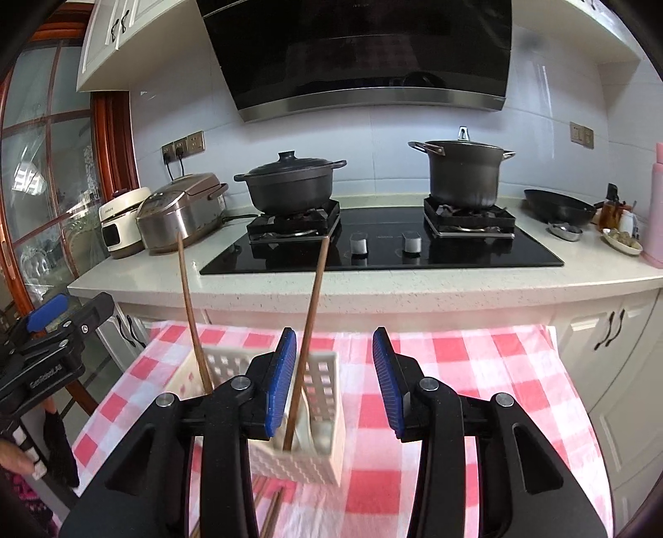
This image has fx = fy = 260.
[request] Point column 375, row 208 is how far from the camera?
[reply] About 0.827 m.
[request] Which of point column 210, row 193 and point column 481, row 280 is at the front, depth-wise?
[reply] Point column 481, row 280, I think.
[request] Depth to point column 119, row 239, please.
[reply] Close to 0.712 m.
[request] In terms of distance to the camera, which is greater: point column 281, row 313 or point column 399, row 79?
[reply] Point column 399, row 79 lies farther out.
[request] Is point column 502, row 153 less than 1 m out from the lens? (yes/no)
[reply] Yes.
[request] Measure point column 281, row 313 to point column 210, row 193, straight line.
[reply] About 0.574 m, straight-line.
